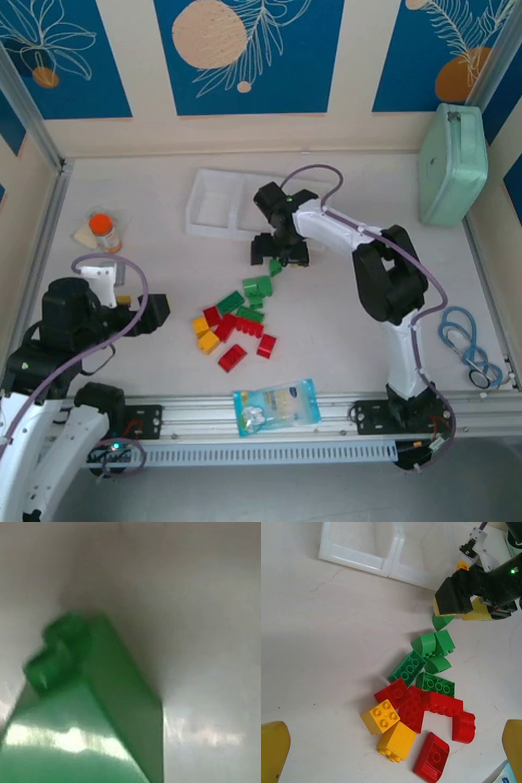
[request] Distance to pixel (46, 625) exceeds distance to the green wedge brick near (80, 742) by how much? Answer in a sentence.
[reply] Along the optical axis, pixel (46, 625) lies beyond the green wedge brick near (80, 742) by 2.4 cm.
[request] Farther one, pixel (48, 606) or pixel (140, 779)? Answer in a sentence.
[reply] Between pixel (140, 779) and pixel (48, 606), the one that lies farther from the camera is pixel (48, 606).
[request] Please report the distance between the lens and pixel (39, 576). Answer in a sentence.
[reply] The camera is separated from pixel (39, 576) by 11.2 cm.
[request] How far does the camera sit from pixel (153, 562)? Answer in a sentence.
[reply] The distance between the lens and pixel (153, 562) is 10.9 cm.
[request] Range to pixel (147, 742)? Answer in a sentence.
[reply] The depth at pixel (147, 742) is 10.3 cm.
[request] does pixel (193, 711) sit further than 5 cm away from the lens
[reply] Yes.
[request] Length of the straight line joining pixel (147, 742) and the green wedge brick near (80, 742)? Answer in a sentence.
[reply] Pixel (147, 742) and the green wedge brick near (80, 742) are 1.6 cm apart.
